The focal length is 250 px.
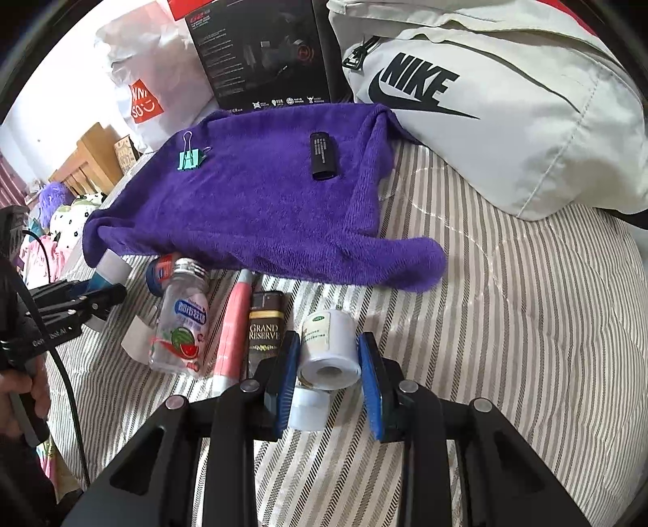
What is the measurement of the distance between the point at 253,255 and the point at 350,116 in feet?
0.649

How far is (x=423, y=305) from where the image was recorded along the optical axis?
0.147 meters

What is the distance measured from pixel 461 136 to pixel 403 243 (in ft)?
0.412

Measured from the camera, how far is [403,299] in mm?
150

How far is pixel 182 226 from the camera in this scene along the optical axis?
0.716ft

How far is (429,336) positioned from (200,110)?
1.600 feet

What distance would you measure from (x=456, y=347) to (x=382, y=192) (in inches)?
5.47

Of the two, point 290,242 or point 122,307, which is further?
point 122,307

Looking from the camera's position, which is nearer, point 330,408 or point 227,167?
point 330,408

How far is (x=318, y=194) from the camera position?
205 mm

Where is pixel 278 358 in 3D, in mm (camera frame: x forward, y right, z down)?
(90, -20, 32)

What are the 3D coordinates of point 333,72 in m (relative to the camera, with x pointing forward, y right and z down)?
(0.269, 0.005, -0.289)

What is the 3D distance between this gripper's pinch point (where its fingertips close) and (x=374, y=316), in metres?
0.035

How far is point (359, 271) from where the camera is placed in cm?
13.2

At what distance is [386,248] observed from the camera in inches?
4.90

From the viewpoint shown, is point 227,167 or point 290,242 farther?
point 227,167

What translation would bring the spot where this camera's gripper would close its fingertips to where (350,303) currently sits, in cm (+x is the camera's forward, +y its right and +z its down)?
(2.7, 1.2, -1.9)

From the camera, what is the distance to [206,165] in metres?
0.273

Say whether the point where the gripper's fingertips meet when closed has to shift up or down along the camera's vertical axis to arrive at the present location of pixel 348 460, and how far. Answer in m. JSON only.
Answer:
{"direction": "down", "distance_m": 0.063}

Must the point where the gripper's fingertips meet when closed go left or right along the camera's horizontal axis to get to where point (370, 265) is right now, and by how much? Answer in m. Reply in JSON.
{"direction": "right", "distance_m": 0.020}

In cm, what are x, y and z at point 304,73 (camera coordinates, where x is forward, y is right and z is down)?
(26.8, -3.5, -28.8)

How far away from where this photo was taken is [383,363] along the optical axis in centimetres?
9.1

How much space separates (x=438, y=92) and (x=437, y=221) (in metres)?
0.115

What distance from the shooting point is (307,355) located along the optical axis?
10.0 centimetres

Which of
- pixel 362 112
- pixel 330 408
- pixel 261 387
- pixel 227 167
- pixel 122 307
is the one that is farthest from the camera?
pixel 227 167

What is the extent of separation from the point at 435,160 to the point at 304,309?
0.644ft

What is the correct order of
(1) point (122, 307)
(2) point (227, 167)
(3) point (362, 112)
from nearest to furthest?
1. (1) point (122, 307)
2. (3) point (362, 112)
3. (2) point (227, 167)
